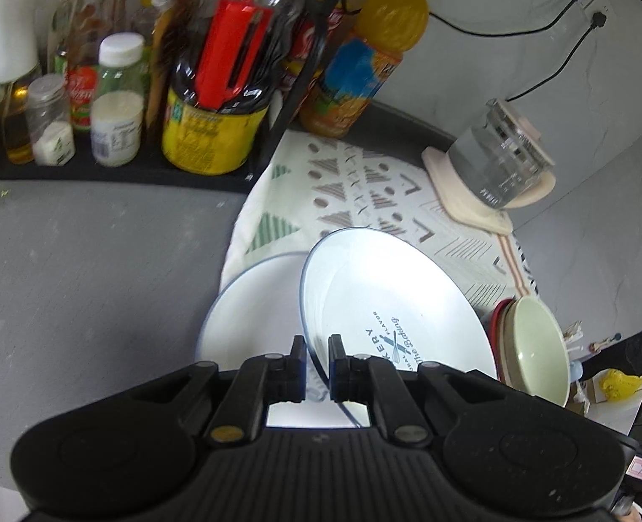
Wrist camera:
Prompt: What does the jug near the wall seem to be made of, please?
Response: The jug's body seems to be made of clear glass.

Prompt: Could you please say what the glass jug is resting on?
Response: The glass jug is resting on a pale, cream-coloured base.

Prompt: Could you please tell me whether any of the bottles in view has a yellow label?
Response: Yes, a dark bottle with a red handle has a yellow label.

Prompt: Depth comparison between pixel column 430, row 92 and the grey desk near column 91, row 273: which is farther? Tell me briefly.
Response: Looks like pixel column 430, row 92.

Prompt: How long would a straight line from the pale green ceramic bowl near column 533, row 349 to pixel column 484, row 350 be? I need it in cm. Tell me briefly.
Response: 21.8 cm or so.

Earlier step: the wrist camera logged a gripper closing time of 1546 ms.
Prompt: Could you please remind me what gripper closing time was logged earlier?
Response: 1546 ms

